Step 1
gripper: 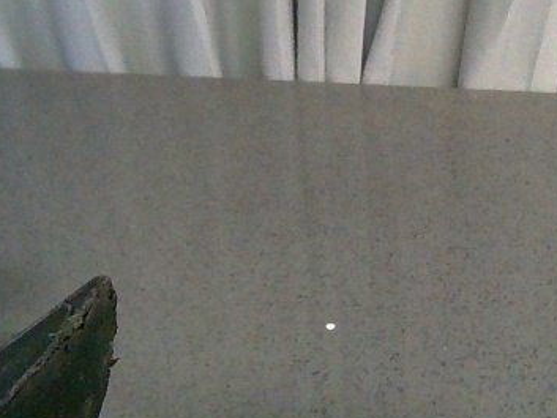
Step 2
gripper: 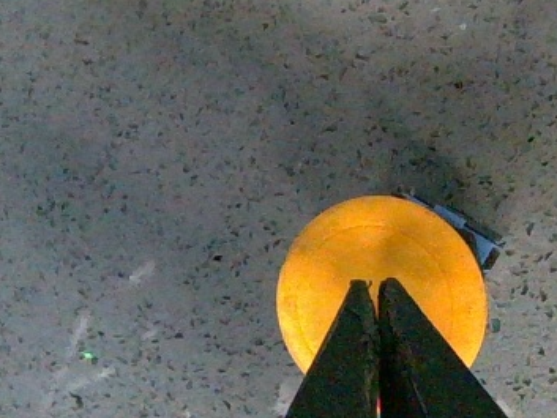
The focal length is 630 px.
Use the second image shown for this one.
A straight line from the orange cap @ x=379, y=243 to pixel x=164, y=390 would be 12.4 cm long.
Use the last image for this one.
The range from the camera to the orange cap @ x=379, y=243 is 10.8 cm.
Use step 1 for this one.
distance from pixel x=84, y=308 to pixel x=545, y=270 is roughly 39.6 cm
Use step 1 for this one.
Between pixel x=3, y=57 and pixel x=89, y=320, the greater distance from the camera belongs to pixel x=3, y=57.
